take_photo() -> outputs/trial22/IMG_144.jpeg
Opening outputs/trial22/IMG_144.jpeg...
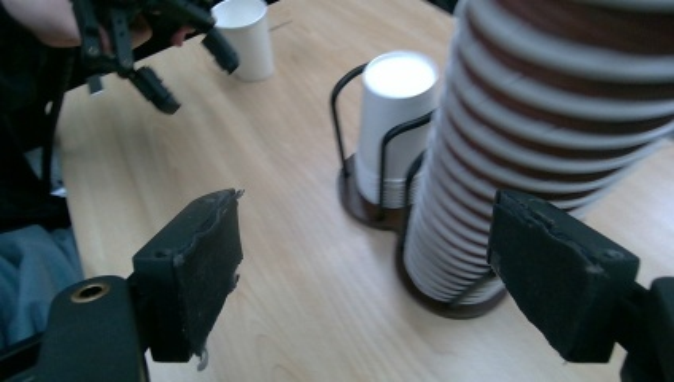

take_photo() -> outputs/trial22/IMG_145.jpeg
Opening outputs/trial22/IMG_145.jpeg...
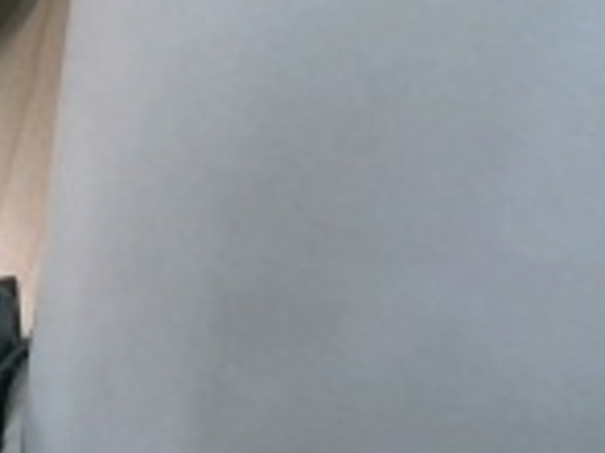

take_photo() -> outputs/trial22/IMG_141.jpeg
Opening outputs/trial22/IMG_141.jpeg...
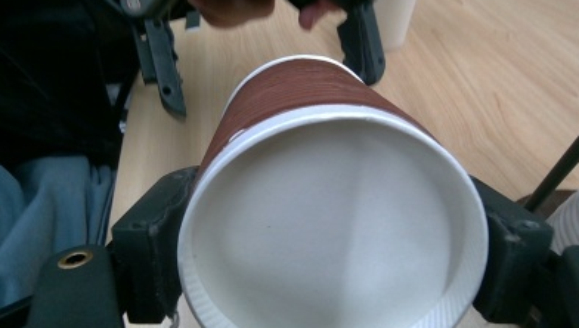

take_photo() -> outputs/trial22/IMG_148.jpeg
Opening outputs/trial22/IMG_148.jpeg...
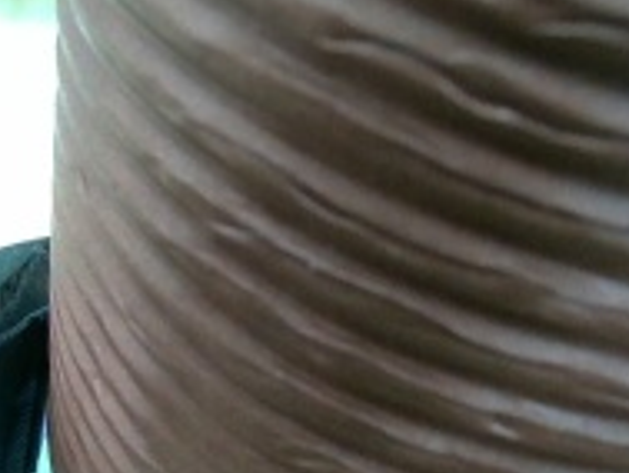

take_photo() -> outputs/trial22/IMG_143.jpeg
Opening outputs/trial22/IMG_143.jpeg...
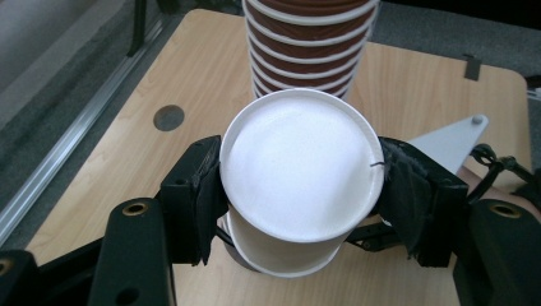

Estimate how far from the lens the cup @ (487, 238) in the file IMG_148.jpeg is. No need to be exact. 43mm
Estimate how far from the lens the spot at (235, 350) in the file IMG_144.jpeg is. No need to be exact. 298mm
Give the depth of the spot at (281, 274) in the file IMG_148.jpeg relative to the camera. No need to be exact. 47mm
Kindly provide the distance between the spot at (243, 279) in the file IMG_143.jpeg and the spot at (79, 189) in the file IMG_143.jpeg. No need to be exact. 264mm
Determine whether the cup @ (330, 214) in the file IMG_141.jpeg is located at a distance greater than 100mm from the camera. No
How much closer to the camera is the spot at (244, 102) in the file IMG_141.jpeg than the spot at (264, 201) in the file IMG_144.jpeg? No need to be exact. 300mm
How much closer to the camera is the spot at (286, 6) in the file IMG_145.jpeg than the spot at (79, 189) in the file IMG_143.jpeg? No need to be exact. 345mm
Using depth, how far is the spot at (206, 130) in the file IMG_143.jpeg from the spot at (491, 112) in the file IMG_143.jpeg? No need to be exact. 429mm
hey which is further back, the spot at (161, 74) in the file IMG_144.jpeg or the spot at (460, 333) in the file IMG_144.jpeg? The spot at (161, 74) in the file IMG_144.jpeg
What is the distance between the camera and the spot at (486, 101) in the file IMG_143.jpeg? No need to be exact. 419mm
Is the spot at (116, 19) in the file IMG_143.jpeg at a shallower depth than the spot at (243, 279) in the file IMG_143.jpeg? No
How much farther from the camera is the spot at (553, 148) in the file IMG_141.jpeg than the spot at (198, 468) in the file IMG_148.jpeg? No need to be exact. 192mm
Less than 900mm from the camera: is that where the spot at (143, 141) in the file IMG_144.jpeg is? Yes
